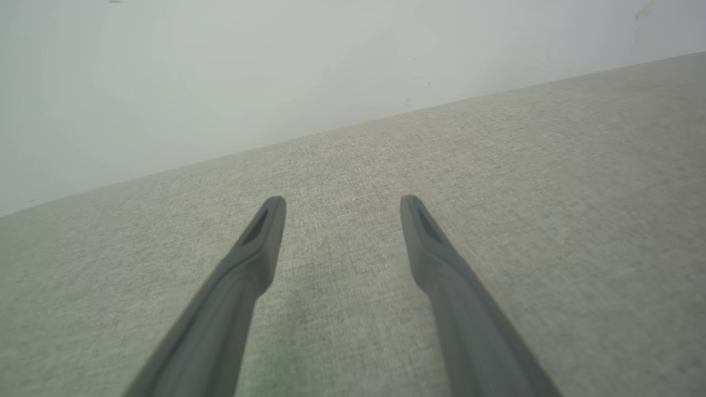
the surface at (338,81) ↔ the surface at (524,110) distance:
28.6 centimetres
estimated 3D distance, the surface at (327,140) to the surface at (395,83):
25.8 centimetres
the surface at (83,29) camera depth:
34.5 centimetres
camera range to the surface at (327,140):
26.6 centimetres
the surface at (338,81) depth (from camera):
44.5 centimetres
